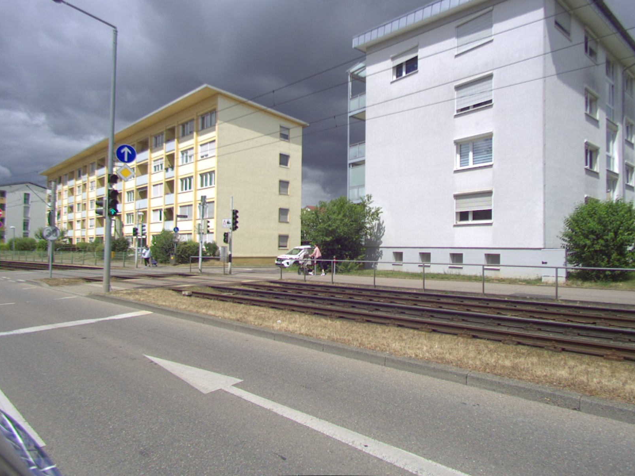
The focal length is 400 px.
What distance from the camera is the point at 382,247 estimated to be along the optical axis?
22.7m

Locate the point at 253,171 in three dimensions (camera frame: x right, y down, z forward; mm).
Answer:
(-5825, -5964, 36540)

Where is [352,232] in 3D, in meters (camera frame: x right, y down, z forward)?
(1.91, -0.28, 21.53)

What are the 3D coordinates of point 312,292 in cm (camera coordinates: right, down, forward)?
(-17, 182, 1351)

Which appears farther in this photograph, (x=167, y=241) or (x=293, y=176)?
(x=293, y=176)

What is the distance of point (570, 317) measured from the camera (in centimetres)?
845

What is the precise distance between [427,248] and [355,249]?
13.2 ft

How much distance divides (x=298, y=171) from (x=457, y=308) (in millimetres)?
32015

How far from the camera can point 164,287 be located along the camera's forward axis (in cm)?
1434

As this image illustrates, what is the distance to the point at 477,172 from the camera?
714 inches

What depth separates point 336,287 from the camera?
1557 cm

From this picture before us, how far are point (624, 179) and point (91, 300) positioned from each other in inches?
1069

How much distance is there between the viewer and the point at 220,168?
112 feet

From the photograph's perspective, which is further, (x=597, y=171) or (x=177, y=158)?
(x=177, y=158)

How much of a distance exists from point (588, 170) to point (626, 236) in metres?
7.34

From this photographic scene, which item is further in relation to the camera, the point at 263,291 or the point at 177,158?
the point at 177,158

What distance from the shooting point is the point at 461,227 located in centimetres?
1870

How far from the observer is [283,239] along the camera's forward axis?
39079mm

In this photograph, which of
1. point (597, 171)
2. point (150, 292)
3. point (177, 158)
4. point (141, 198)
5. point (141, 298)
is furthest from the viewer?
point (141, 198)

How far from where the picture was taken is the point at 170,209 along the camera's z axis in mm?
39434

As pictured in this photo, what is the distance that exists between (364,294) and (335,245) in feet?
29.5

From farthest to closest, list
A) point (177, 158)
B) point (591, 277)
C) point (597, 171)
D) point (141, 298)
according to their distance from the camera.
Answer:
point (177, 158) > point (597, 171) > point (591, 277) > point (141, 298)

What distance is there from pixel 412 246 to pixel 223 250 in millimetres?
18236
